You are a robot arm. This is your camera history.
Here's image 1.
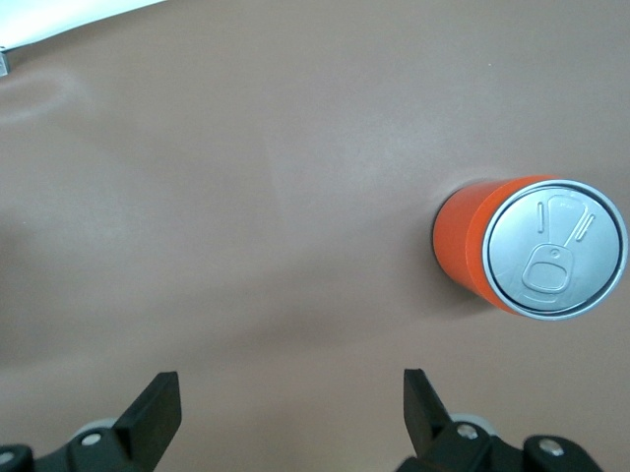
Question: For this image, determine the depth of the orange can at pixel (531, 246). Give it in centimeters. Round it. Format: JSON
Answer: {"result_cm": 44}

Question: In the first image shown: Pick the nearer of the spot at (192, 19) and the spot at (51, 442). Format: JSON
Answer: {"result": "spot at (192, 19)"}

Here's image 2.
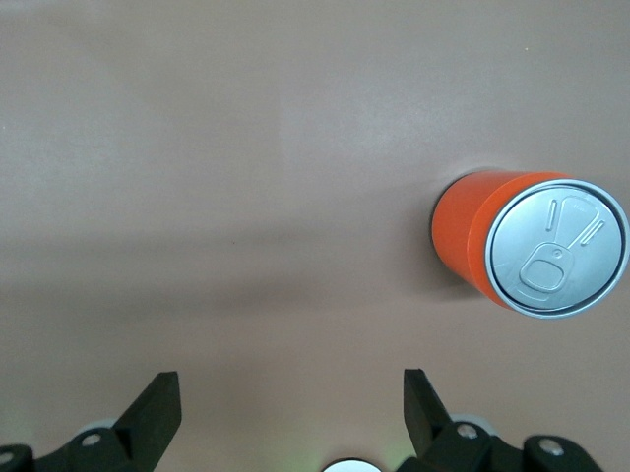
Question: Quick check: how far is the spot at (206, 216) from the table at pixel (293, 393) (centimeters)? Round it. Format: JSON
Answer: {"result_cm": 36}

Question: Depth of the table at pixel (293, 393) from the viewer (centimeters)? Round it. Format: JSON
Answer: {"result_cm": 70}

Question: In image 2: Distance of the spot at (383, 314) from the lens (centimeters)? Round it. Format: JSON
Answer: {"result_cm": 67}

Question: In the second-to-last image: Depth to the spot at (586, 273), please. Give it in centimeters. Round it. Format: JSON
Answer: {"result_cm": 44}

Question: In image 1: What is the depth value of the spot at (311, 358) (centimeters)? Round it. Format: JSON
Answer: {"result_cm": 68}

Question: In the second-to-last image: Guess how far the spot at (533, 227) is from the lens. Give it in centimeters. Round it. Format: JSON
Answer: {"result_cm": 43}

